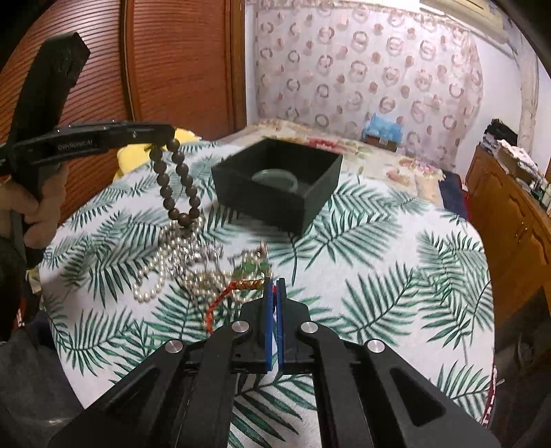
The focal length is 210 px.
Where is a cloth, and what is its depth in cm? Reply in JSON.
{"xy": [406, 268], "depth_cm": 20.0}
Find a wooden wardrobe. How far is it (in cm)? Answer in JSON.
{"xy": [133, 78], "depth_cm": 57.8}
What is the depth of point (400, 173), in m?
0.975
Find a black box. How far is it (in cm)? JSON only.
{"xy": [316, 168], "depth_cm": 30.1}
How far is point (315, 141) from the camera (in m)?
1.228
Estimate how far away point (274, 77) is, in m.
1.799
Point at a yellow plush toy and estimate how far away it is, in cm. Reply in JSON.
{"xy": [133, 156], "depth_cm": 56.3}
